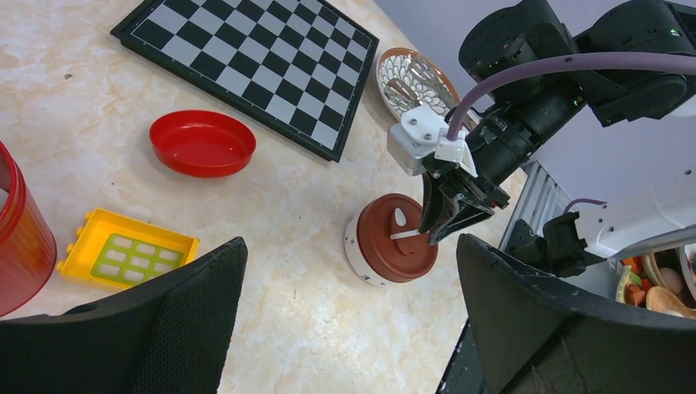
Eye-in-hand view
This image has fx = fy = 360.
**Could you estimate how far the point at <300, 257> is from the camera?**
17.4 in

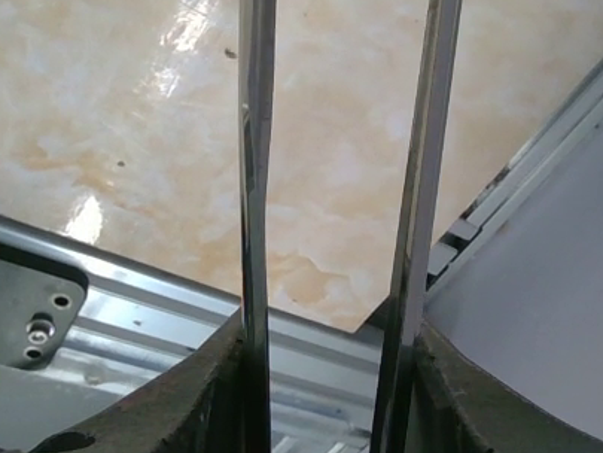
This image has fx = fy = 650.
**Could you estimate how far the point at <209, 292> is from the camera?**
13.3 in

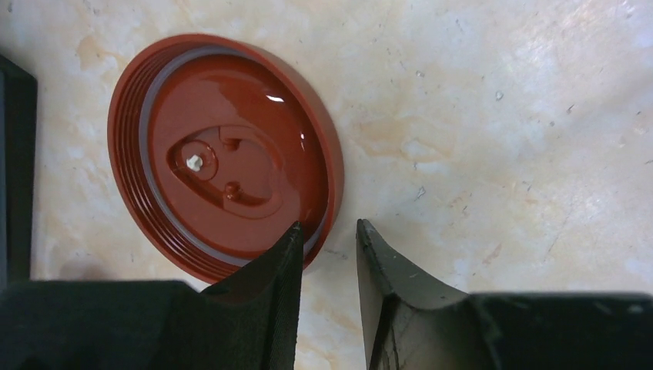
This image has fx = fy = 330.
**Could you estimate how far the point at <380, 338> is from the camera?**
3.3 in

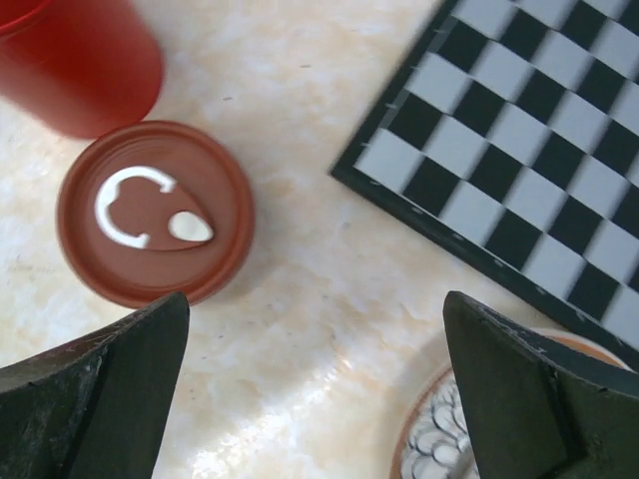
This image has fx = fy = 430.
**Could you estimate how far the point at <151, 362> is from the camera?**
4.5 in

